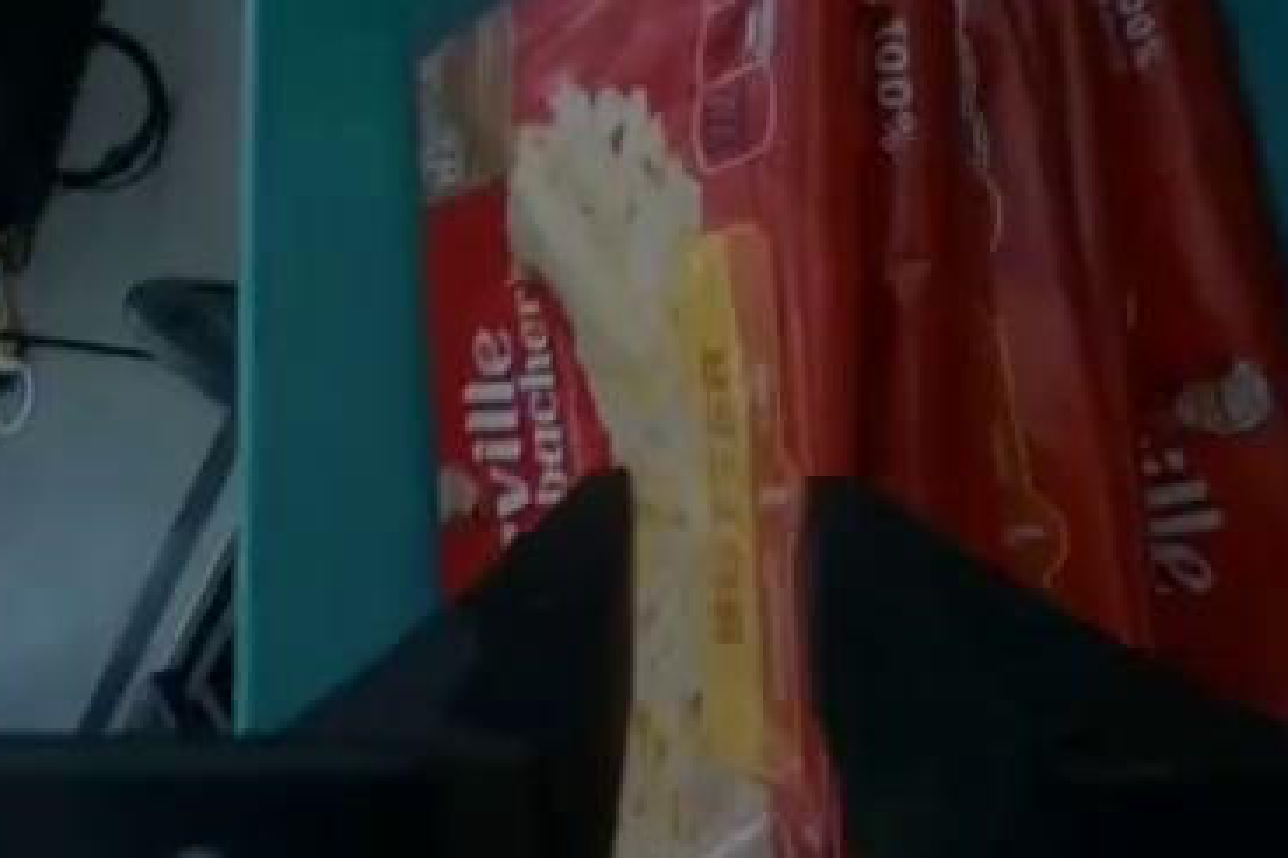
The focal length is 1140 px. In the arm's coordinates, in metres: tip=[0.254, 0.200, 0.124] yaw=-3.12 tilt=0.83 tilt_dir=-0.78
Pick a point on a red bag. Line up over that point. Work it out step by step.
Red bag: pixel (1069, 544)
Spot straight below the gripper: (1108, 547)
Offset right in the picture ≈ 0.015 m (measured parallel to the ground, though from here the point appears left of the landing spot)
Offset up in the picture ≈ 0.000 m
Picture right, in the arm's axes = (cos(yaw), sin(yaw)) = (cos(-3.12), sin(-3.12)) = (-1.000, -0.022)
Picture up, in the arm's axes = (-sin(yaw), cos(yaw)) = (0.022, -1.000)
Move = offset right × picture right + offset up × picture up = 0.015 × (-1.000, -0.022) + 0.000 × (0.022, -1.000) = (-0.015, 0.000) m
New position = tip + move = (0.254, 0.200) + (-0.015, 0.000) = (0.239, 0.200) m
Distance to move = √((-0.015)² + 0.000²) = 0.015 m
Lined up already (within 0.02 m)? 0.015 < 0.02, so yes
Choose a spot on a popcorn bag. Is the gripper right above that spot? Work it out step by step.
Popcorn bag: pixel (642, 124)
Spot straight below the gripper: (1108, 547)
Offset right in the picture ≈ -0.024 m
Offset up in the picture ≈ 0.054 m
Picture right, in the arm's axes = (cos(yaw), sin(yaw)) = (cos(-3.12), sin(-3.12)) = (-1.000, -0.022)
Picture up, in the arm's axes = (-sin(yaw), cos(yaw)) = (0.022, -1.000)
Move = offset right × picture right + offset up × picture up = -0.024 × (-1.000, -0.022) + 0.054 × (0.022, -1.000) = (0.025, -0.053) m
New position = tip + move = (0.254, 0.200) + (0.025, -0.053) = (0.279, 0.147) m
Distance to move = √(0.025² + (-0.053)²) = 0.059 m
Lined up (within 0.02 m)? 0.059 ≥ 0.02, so no
